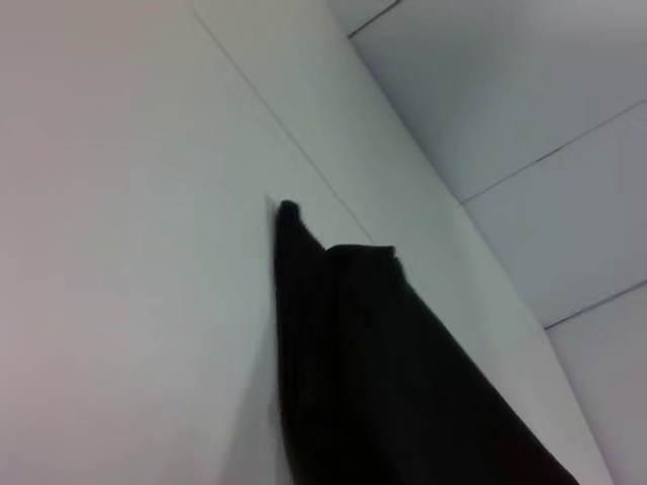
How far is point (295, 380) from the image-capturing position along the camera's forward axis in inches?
10.38

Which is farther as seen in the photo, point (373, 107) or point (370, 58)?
point (370, 58)

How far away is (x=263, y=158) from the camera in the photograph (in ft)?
1.259

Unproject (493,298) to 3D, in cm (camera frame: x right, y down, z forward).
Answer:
(26.4, 7.8, 92.3)

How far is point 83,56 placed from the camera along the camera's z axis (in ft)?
0.838

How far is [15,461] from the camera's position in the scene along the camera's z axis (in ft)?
0.460

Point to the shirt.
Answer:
[375,384]

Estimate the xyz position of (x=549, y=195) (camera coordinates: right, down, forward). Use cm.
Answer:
(42.6, -9.4, 113.5)

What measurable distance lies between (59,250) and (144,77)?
0.135 meters

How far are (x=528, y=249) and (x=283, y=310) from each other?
100.4cm

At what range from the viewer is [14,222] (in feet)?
0.579

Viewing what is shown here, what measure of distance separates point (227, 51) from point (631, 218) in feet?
3.224

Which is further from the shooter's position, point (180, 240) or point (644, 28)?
point (644, 28)

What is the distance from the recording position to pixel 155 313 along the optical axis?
211mm

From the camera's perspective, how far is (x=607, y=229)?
1.174 m

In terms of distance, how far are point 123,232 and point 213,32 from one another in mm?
243

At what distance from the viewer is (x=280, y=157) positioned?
413 millimetres

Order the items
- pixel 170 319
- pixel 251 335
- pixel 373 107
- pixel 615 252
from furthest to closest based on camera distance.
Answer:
pixel 615 252
pixel 373 107
pixel 251 335
pixel 170 319
